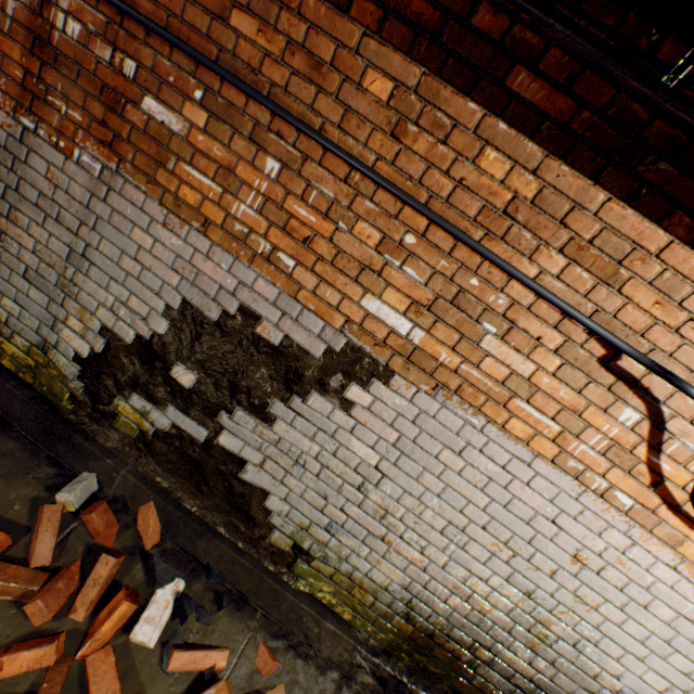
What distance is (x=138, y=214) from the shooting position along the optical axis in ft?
6.57

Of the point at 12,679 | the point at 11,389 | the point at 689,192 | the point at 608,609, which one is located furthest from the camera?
the point at 11,389

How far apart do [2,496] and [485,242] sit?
307 centimetres

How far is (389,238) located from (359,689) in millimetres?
2776

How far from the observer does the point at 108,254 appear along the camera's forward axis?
2.09 m

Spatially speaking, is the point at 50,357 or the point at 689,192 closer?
the point at 689,192

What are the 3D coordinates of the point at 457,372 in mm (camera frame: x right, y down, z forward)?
(586, 136, 1849)

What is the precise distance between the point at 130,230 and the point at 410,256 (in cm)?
163

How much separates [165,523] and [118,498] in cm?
36

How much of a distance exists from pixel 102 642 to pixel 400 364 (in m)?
2.16

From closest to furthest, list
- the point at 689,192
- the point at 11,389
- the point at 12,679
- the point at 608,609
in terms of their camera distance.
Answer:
1. the point at 689,192
2. the point at 12,679
3. the point at 608,609
4. the point at 11,389

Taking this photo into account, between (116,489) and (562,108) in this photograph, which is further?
(116,489)

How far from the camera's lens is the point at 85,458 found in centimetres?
228

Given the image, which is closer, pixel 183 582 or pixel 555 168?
pixel 555 168

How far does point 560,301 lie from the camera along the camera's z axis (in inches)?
63.2

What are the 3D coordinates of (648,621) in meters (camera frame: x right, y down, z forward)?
(1.69, 1.54, 1.94)

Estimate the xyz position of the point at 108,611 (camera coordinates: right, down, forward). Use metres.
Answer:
(-1.30, 1.44, 1.89)

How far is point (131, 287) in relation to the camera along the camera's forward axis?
2.10 m

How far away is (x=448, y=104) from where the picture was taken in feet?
4.91

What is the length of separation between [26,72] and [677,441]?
3971 mm

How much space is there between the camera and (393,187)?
1.64m

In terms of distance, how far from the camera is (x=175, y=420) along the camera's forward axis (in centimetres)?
221

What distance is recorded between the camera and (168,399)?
221 cm
